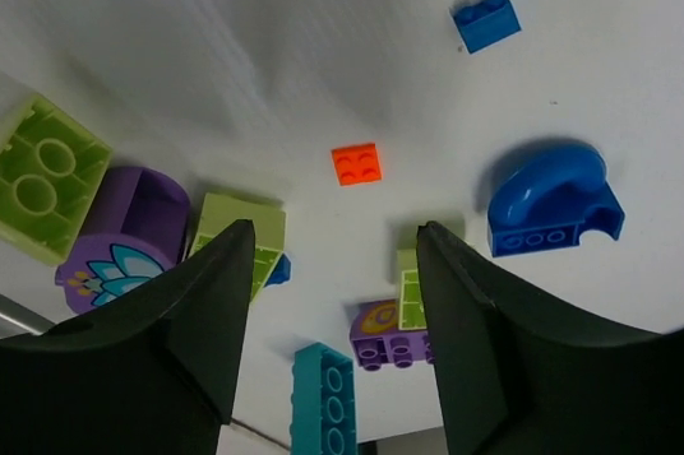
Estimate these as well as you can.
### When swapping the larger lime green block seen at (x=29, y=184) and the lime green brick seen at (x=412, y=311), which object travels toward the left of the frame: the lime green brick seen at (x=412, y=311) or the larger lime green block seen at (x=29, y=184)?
The lime green brick

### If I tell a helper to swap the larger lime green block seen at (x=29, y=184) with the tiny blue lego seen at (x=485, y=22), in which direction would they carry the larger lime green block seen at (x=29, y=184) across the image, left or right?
Right

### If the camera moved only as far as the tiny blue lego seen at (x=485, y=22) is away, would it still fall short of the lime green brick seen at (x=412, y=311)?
Yes

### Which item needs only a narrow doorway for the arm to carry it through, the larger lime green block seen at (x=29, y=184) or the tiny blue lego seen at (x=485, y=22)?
The tiny blue lego

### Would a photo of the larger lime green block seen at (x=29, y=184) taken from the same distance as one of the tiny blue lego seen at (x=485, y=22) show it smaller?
No

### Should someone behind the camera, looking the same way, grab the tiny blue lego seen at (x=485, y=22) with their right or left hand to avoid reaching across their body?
Right

